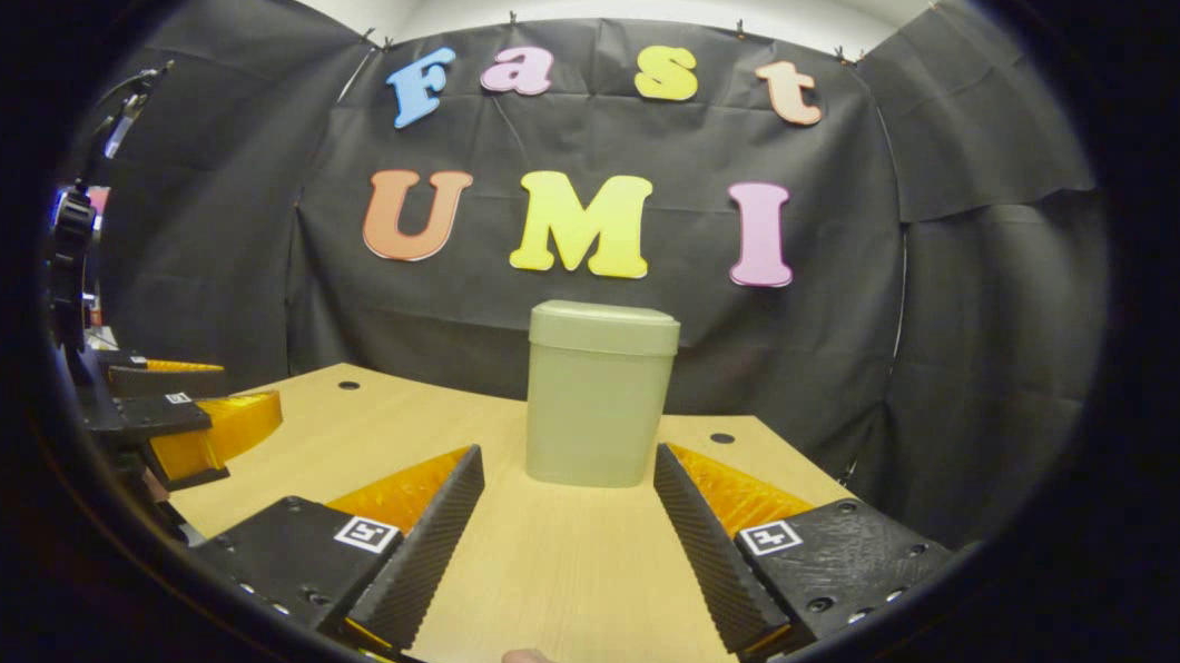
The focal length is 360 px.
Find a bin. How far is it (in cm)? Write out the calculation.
Position in the image: (599, 393)
Endpoints: (527, 389), (664, 403)
Size in the image = √((664 - 527)² + (403 - 389)²) = 138 px
True size ≈ 18.4 cm
Depth = focal length × true size / size in the image = 360 × 18.4 / 138 = 48.0 cm
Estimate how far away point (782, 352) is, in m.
0.79
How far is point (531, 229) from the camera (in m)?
0.90
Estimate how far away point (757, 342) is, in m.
0.81
